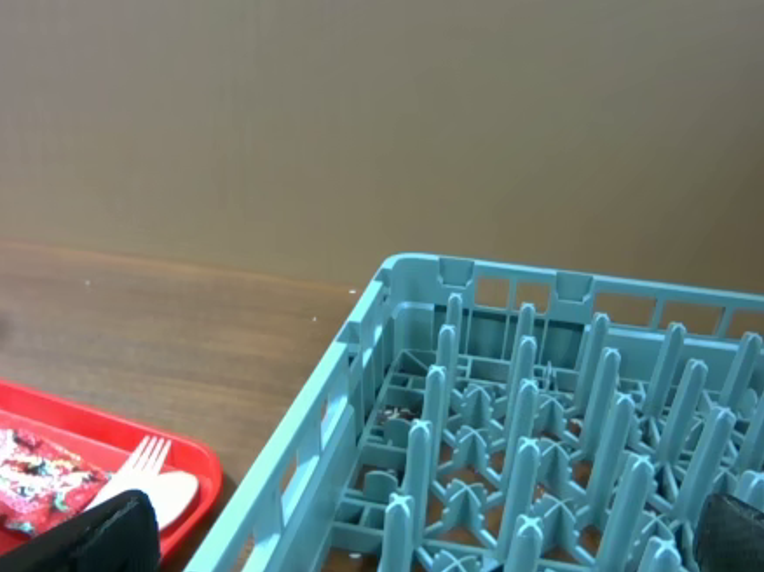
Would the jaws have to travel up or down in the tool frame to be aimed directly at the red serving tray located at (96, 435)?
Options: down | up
down
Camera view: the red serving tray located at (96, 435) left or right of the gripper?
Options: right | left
left
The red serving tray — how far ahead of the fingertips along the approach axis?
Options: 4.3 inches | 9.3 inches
9.3 inches
